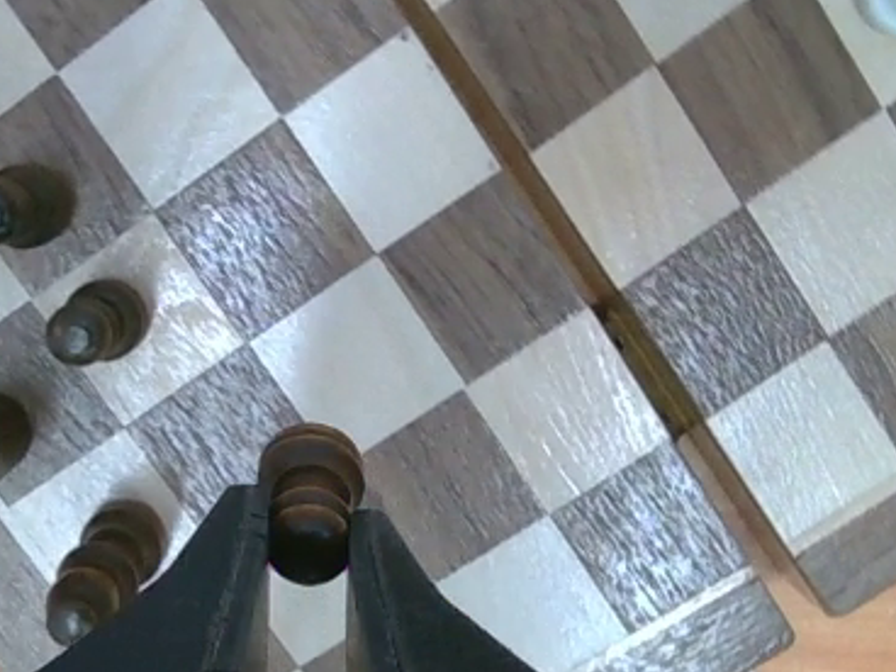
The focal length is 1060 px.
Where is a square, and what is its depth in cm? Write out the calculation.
Location: (161, 81)
Opposite edges: (122, 25), (217, 161)
Apparent size = sqrt((217 - 122)^2 + (161 - 25)^2) = 166 px
Actual size ≈ 3.0 cm
Distance = focal length * actual size / apparent size = 1060 * 3.0 / 166 = 19.2 cm
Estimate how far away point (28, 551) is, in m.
0.21
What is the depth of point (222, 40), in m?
0.19
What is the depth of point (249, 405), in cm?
20.6
